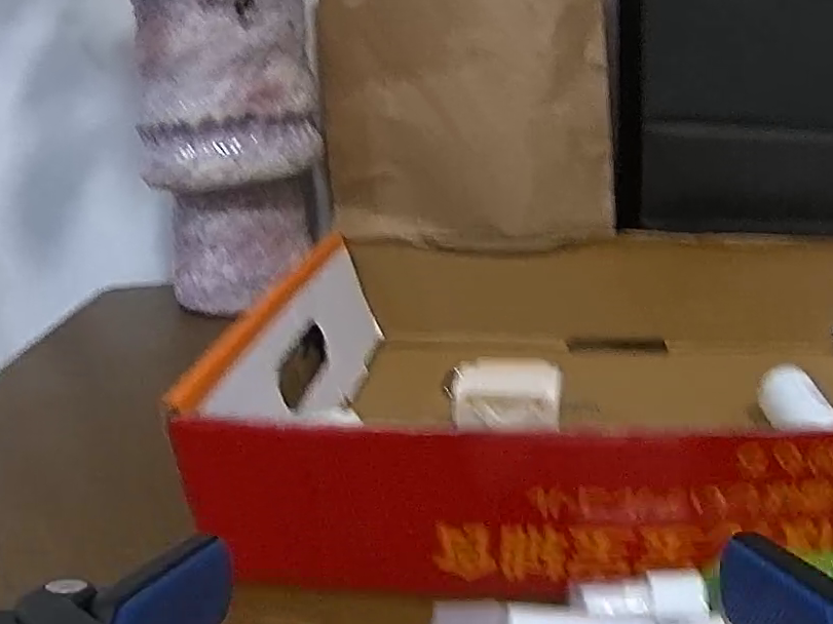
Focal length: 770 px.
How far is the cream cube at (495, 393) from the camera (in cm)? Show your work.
Actual size ≈ 4.7 cm
Endpoints: (447, 393), (561, 395)
Size in pixels = sqrt((561 - 447)^2 + (395 - 393)^2) = 114 px
Distance = focal length * actual size / size in pixels = 770 * 4.7 / 114 = 31.7 cm
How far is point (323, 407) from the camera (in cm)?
36.2
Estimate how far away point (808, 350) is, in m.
0.436
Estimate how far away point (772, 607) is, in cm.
11.5
